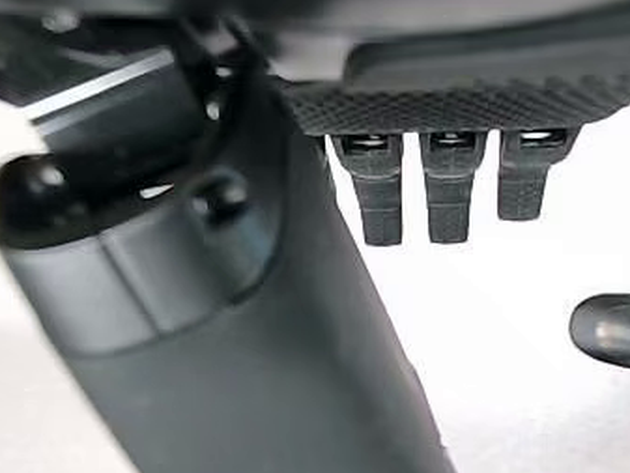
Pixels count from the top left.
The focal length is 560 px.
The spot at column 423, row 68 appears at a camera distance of 6.4 cm.
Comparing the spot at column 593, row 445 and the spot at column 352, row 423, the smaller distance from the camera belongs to the spot at column 352, row 423.
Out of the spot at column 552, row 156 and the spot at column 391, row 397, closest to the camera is the spot at column 391, row 397.
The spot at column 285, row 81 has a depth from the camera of 6.9 cm.
